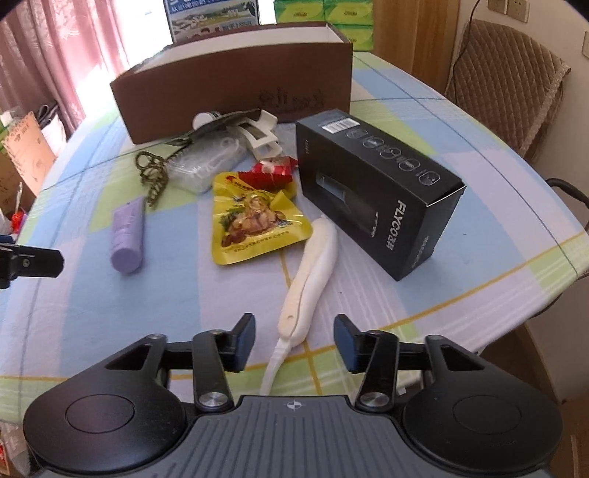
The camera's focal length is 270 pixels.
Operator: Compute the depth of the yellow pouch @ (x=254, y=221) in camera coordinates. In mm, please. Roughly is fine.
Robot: approx. 220 millimeters
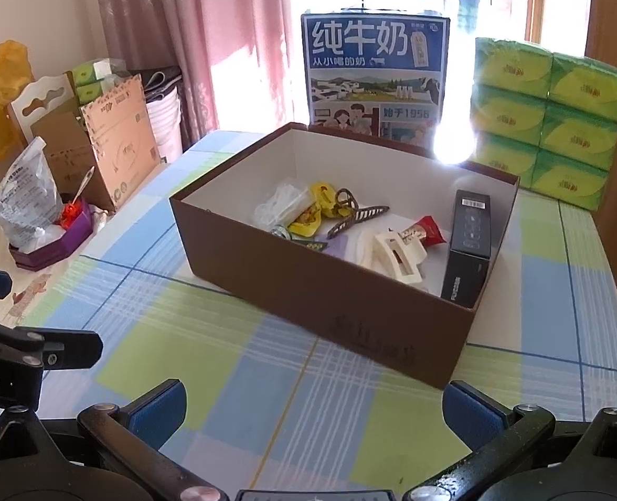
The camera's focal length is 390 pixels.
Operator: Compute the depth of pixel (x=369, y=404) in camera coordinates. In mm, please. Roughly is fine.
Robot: approx. 343 millimeters
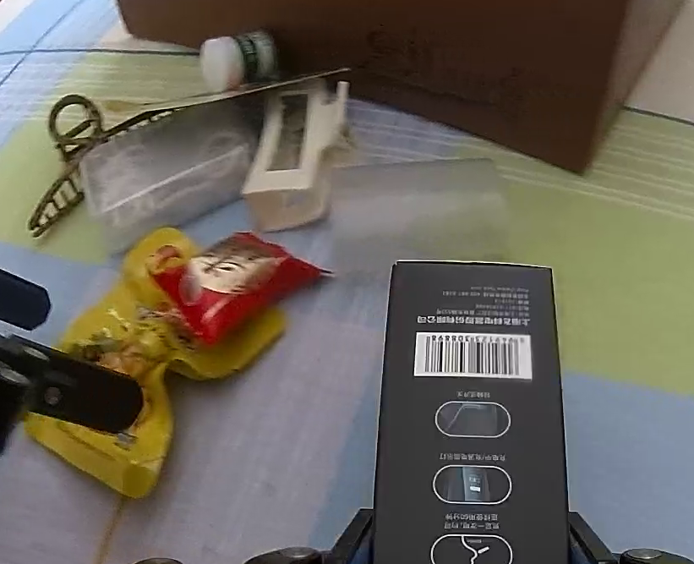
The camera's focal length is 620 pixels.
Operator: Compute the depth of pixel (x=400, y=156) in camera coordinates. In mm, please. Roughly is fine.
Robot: approx. 315 millimeters
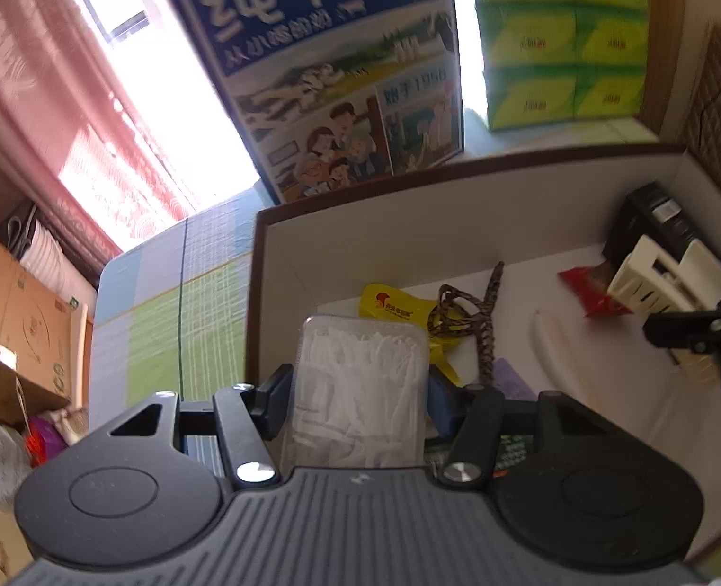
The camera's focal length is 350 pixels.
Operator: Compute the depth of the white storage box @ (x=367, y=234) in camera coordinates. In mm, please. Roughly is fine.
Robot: approx. 235 millimeters
